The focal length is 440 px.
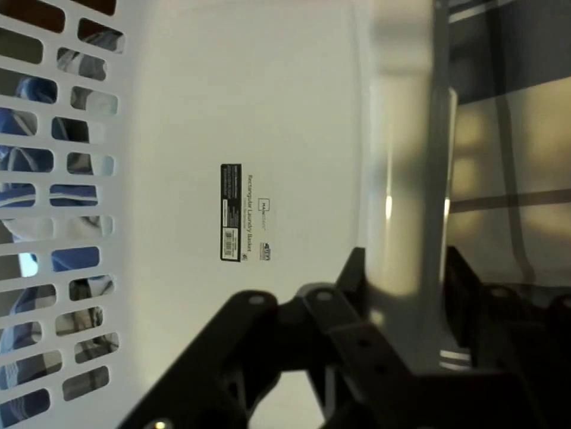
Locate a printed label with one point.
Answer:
(231, 211)

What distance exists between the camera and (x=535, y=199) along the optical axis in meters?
0.310

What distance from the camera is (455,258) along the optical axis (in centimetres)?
14.8

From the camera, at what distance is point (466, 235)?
1.150ft

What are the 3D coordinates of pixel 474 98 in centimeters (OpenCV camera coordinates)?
(14.8, -9.1, 33.0)

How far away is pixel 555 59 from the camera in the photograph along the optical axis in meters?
0.287

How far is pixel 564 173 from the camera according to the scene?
11.53 inches

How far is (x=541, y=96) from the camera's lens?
29.6 cm

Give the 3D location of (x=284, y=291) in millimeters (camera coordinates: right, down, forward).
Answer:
(-1, 50, 284)

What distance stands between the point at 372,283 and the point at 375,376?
52mm

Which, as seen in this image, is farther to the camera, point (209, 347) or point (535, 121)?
point (535, 121)

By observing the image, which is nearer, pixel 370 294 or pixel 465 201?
pixel 370 294

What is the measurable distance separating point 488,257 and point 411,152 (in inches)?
10.12

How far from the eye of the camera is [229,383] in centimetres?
9.6

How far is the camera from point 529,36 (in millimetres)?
297

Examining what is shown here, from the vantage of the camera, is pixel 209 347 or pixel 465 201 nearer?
pixel 209 347

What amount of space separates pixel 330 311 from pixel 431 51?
7.7 centimetres

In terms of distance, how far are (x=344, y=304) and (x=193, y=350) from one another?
4.1 cm
